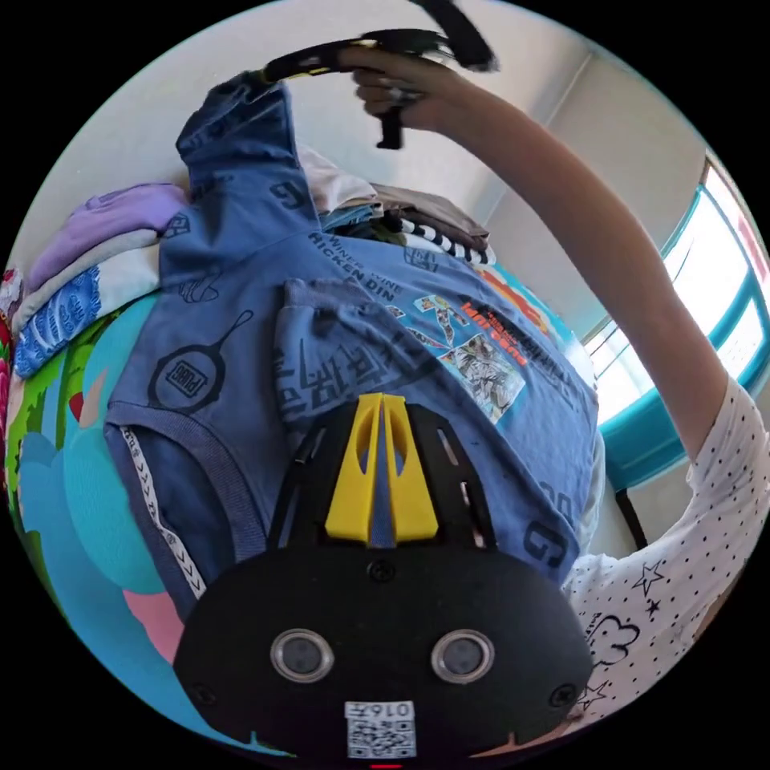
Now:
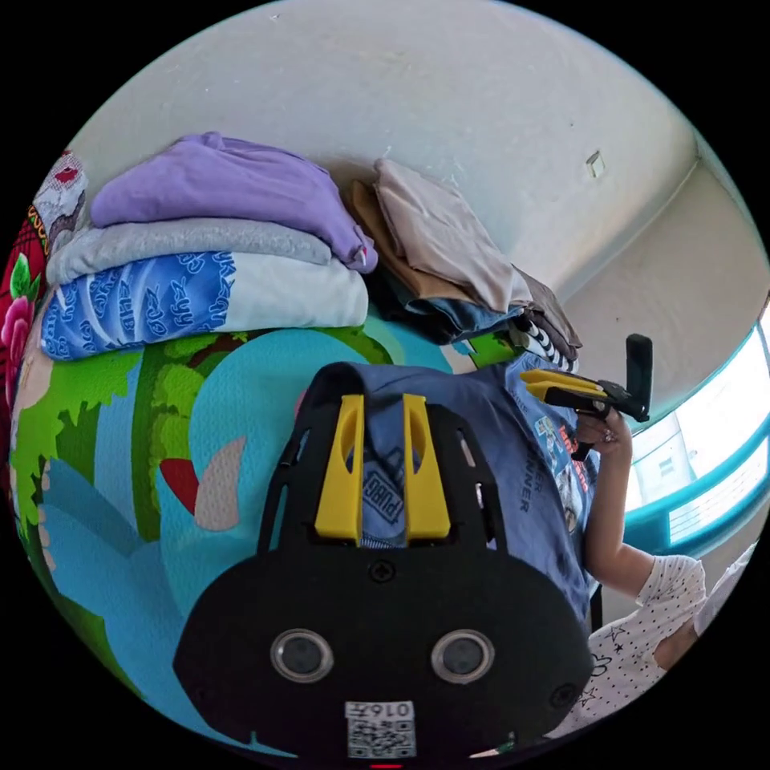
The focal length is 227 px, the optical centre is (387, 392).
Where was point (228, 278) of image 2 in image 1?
[96, 278]
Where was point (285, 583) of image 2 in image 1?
on the gripper
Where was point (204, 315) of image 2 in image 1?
[89, 306]
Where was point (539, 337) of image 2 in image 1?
[418, 231]
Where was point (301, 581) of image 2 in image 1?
on the gripper
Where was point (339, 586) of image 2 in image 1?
on the gripper
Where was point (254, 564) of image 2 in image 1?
on the gripper
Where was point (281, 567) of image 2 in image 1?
on the gripper
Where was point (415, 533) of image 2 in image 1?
on the gripper
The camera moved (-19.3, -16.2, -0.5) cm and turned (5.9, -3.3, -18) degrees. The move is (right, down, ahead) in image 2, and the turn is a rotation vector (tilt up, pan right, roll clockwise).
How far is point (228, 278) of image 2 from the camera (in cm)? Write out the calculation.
Same point in image 1: (96, 278)
Lens distortion: too large to triangulate
Depth ≈ 16.6 cm
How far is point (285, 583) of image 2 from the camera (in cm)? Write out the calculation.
Same point in image 1: it moves with the camera, so can't triangulate
Depth ≈ 4.0 cm
